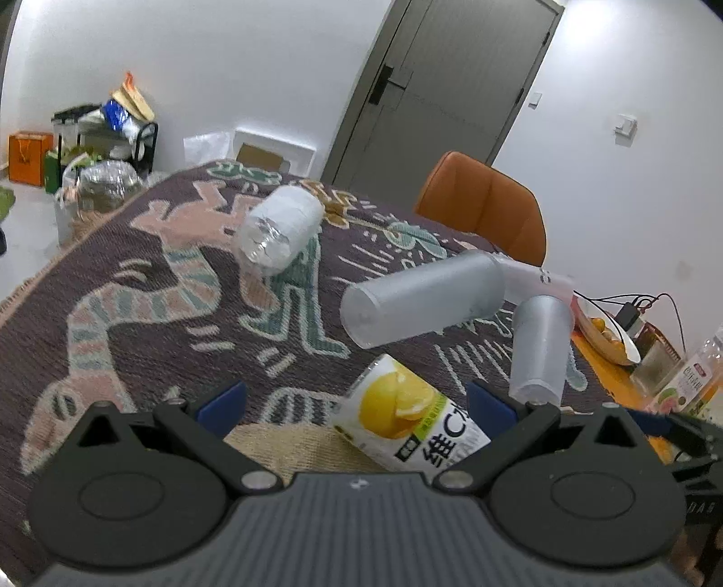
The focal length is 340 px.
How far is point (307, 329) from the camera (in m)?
0.291
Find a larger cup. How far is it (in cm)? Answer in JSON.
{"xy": [425, 303], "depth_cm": 31.0}
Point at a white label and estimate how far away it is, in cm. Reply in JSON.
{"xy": [280, 230], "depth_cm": 29.0}
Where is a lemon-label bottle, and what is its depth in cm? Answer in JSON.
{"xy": [407, 429], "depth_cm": 17.8}
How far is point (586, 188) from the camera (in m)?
1.041
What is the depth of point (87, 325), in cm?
19.3
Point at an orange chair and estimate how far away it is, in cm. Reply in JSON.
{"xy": [484, 203], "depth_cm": 93.2}
